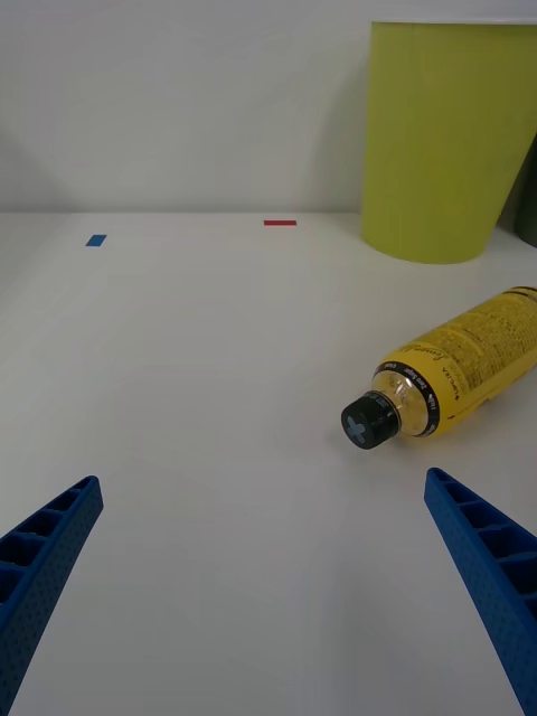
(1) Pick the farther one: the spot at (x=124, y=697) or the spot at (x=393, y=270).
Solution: the spot at (x=393, y=270)
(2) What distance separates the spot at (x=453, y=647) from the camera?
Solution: 0.206 m
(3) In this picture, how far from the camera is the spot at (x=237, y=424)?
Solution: 0.318 m
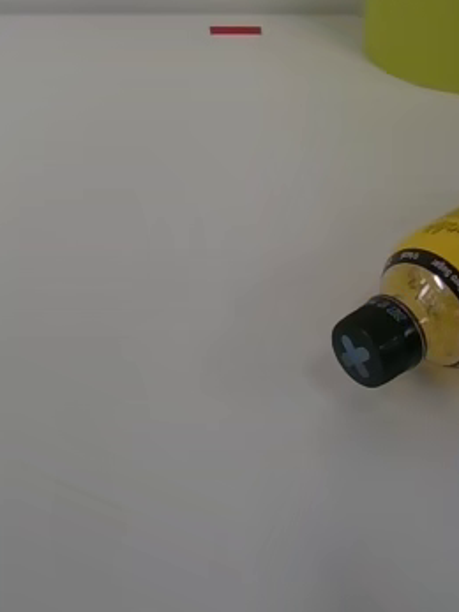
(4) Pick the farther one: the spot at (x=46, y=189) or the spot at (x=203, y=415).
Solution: the spot at (x=46, y=189)
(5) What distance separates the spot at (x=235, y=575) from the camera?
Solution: 0.245 m
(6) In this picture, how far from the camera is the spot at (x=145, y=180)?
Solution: 0.421 m
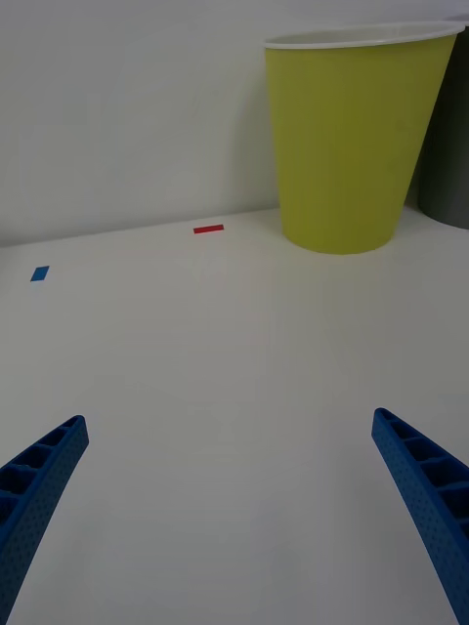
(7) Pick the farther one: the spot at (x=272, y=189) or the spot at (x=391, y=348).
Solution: the spot at (x=272, y=189)
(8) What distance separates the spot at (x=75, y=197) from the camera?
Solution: 0.578 m
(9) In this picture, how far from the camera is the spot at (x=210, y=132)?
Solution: 0.547 m
